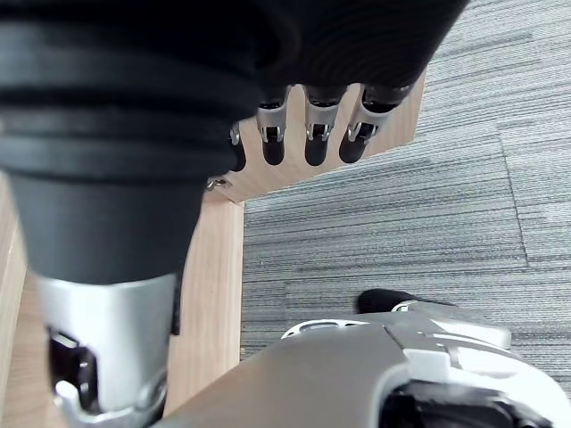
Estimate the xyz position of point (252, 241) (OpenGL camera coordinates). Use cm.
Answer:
(-6.4, -4.4, -69.4)

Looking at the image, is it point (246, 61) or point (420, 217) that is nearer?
point (246, 61)

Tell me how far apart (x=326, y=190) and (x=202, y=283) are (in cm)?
38.0

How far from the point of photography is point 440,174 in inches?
22.54

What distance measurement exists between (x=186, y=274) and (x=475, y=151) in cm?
71.1

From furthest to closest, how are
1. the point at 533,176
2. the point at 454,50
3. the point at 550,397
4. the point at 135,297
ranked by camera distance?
the point at 454,50 > the point at 533,176 > the point at 550,397 > the point at 135,297

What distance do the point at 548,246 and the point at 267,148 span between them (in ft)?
1.93

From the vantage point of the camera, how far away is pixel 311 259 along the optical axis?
626mm

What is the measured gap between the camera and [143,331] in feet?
0.18

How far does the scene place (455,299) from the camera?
507 millimetres

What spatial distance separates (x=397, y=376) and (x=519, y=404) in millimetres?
45

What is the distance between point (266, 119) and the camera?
14.4 cm

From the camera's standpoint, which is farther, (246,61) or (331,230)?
(331,230)

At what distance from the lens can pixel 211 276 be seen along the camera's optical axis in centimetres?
65.0

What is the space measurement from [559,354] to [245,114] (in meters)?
0.66

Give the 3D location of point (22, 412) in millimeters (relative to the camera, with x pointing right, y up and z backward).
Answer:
(-239, -177, -243)

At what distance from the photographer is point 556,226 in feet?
1.57

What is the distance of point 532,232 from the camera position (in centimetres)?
49.0

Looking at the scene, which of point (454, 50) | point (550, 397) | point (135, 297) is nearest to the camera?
point (135, 297)

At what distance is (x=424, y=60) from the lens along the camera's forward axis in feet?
0.25

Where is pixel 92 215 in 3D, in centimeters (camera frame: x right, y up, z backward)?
(-3.2, 0.2, -4.7)

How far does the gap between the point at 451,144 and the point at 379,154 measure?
14.7cm
